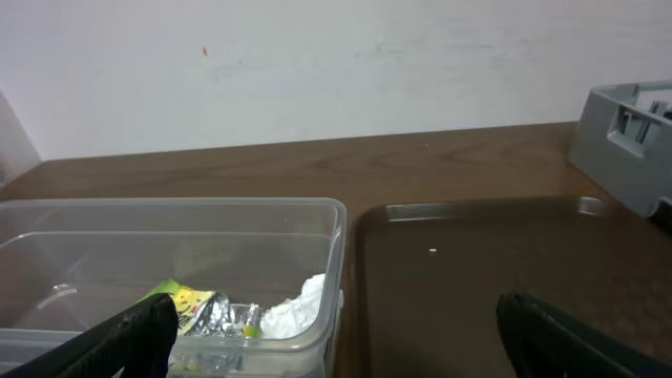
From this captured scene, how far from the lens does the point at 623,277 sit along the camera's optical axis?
0.984 feet

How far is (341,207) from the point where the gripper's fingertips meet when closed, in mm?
164

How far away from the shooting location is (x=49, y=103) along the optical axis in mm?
589

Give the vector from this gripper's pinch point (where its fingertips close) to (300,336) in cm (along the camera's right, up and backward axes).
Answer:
(-1.8, -3.9, -7.3)

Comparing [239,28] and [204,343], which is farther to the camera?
[239,28]

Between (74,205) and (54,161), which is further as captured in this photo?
(54,161)

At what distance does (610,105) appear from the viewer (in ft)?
1.341

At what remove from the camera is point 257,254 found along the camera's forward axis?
307 mm

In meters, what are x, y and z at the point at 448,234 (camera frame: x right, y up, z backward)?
(0.119, -0.049, -0.368)

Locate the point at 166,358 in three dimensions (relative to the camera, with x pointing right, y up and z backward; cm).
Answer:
(-4.6, -4.5, -9.0)

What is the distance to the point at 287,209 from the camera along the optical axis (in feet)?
0.905

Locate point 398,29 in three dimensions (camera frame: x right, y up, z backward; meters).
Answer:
(0.094, 0.250, -0.532)

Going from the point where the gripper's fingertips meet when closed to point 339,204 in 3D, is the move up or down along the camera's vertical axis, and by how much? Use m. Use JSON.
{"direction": "up", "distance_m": 0.023}

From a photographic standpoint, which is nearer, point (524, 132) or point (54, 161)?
point (524, 132)

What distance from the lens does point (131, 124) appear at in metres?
0.609

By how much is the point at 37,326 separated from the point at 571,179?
24.07 inches

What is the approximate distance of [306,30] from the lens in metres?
0.532

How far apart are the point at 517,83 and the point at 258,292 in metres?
0.534

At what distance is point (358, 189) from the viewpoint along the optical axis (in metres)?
0.466

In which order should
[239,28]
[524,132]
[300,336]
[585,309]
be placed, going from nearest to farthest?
1. [300,336]
2. [585,309]
3. [239,28]
4. [524,132]

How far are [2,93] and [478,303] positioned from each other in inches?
31.35

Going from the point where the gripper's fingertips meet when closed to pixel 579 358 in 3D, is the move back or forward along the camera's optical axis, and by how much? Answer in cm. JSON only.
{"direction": "back", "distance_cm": 3.0}

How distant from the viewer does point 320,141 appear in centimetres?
61.3

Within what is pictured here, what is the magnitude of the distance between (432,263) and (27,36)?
0.692m

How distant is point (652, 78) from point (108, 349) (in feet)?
2.612

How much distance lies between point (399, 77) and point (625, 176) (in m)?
0.339

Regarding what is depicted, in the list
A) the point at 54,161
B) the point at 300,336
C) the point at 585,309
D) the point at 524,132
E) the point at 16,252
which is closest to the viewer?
the point at 300,336
